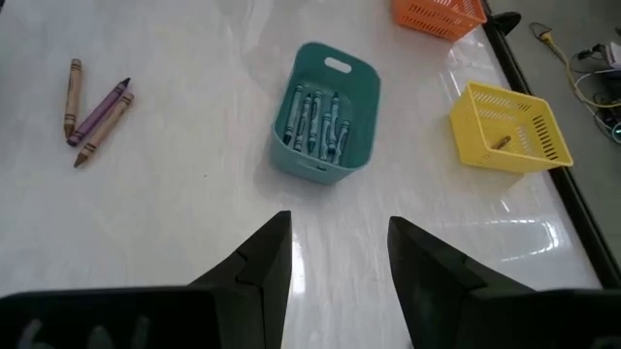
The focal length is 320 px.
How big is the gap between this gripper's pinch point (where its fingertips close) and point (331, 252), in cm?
22.8

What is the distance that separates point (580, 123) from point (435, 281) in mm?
2814

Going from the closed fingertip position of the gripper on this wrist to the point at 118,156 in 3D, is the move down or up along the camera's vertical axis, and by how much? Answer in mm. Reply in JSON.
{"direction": "up", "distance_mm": 37}

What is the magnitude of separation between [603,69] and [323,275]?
10.952 feet

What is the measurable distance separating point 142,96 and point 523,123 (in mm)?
544

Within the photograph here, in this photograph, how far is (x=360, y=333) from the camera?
30.3cm

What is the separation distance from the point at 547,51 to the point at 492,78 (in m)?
2.553

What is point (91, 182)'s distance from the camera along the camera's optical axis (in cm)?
28.3

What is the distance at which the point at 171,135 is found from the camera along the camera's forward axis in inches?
12.81

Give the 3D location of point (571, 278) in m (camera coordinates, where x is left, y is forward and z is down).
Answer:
(-0.353, 0.420, 0.140)

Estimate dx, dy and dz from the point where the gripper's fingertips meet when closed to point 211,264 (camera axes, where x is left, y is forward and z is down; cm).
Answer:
(10.5, 17.7, 6.3)

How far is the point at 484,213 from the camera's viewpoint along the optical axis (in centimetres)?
41.9

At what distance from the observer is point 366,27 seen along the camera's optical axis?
0.500 m

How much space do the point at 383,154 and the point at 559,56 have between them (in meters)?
2.928

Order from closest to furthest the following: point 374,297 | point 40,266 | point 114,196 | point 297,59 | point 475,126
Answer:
point 40,266 < point 114,196 < point 374,297 < point 297,59 < point 475,126

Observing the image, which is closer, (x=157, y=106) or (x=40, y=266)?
(x=40, y=266)

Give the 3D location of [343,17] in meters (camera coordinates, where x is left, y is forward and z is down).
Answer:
(-0.047, 0.491, -0.251)

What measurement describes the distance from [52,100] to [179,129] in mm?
118

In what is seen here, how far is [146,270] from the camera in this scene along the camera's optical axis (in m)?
0.268

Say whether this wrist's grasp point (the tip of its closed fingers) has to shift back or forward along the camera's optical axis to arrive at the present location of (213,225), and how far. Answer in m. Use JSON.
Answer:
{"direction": "forward", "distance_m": 0.193}

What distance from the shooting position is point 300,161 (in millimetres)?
311

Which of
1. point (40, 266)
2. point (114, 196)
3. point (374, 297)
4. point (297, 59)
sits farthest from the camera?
point (297, 59)

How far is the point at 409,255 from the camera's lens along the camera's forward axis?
0.085 m

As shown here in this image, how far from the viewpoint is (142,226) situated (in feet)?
0.923

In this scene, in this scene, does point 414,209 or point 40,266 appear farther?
point 414,209

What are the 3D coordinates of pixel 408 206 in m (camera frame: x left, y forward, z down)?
(-0.117, 0.384, 0.038)

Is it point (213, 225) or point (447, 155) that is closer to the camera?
point (213, 225)
